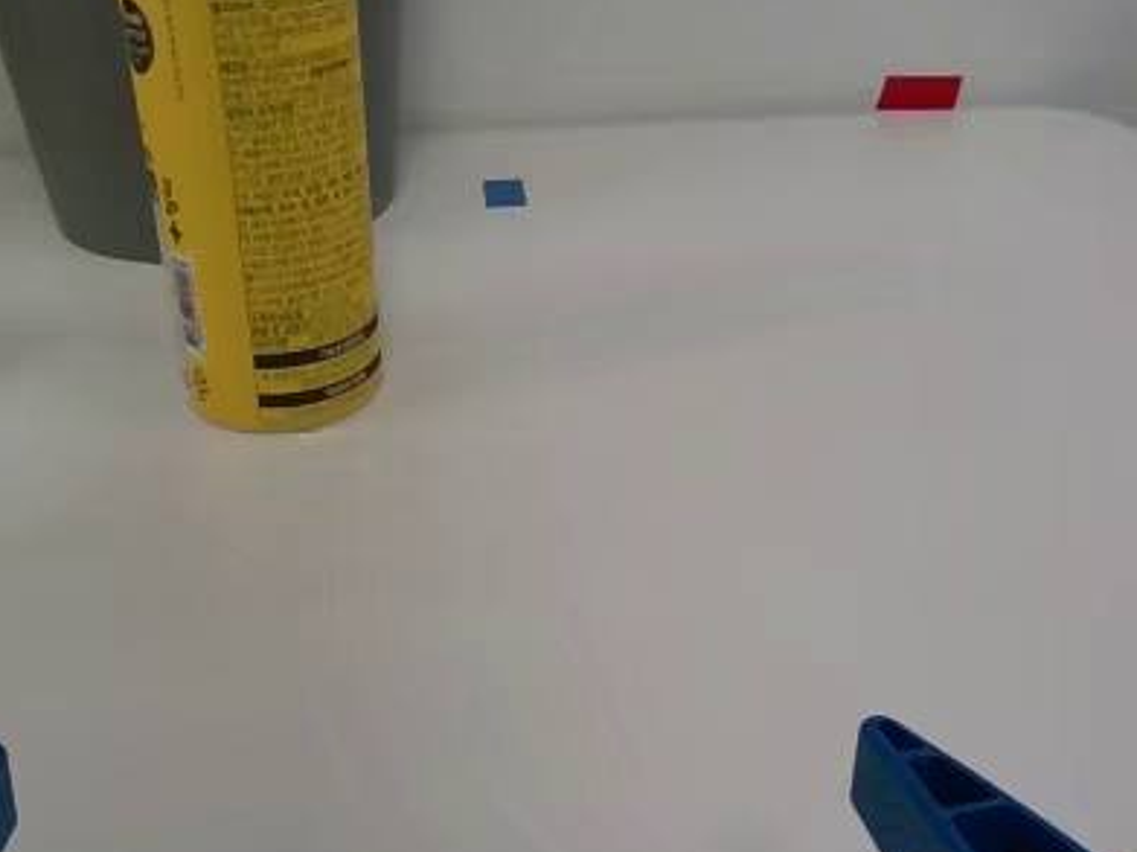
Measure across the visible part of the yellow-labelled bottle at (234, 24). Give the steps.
True size ≈ 6.1 cm
Opposite edges: (125, 34), (357, 13)
Apparent size = √((357 − 125)² + (34 − 13)²) = 233 px
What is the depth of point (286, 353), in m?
0.33
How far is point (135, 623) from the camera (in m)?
0.28
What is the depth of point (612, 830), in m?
0.22
